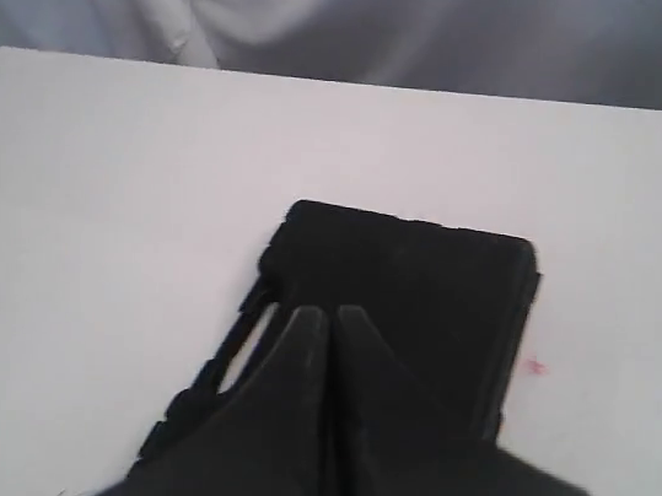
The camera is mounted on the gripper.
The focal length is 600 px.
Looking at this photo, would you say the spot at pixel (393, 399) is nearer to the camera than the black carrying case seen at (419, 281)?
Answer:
Yes
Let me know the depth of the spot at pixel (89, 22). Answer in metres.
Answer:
About 0.993 m from the camera.
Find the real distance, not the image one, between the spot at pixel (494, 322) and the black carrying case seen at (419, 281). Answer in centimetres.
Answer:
Looks like 6.1 cm.
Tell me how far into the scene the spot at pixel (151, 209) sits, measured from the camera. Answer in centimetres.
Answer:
I'd say 65.1 cm.
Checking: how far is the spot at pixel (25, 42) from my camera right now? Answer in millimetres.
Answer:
The camera is 1057 mm from the spot at pixel (25, 42).
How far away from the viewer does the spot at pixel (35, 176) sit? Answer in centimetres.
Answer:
Close to 73.3 cm.
